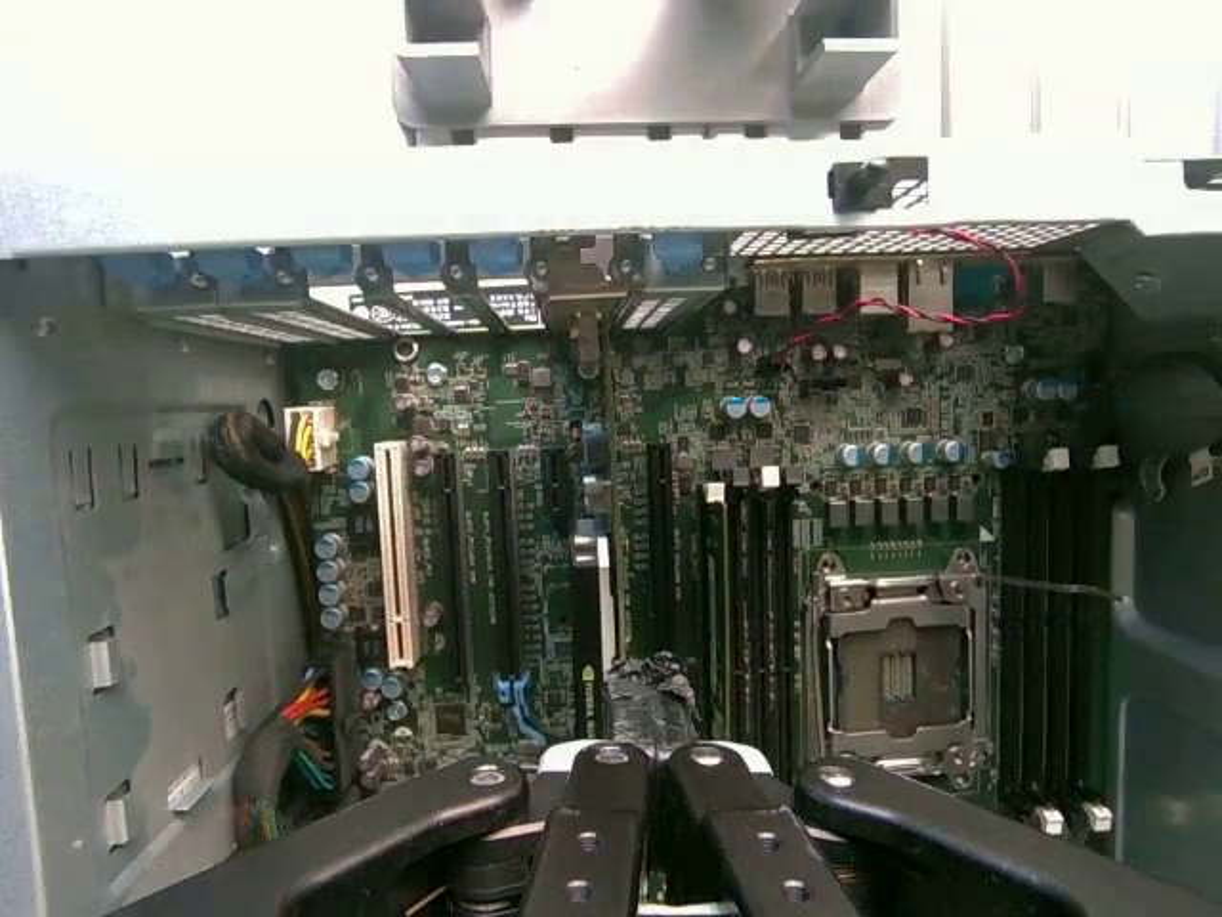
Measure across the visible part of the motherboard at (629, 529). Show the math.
True span ≈ 27.8 cm
Edges: (316, 529), (1011, 529)
Span in the image = 1011 - 316 = 695 px
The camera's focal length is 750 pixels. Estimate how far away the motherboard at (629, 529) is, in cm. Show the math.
Depth = focal length * true span / span in the image = 750 * 27.8 / 695 = 30.0 cm
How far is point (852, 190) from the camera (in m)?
0.143
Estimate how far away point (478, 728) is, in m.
0.302
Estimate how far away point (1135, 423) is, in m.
0.289
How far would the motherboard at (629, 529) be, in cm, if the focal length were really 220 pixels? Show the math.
Depth = focal length * true span / span in the image = 220 * 27.8 / 695 = 8.8 cm
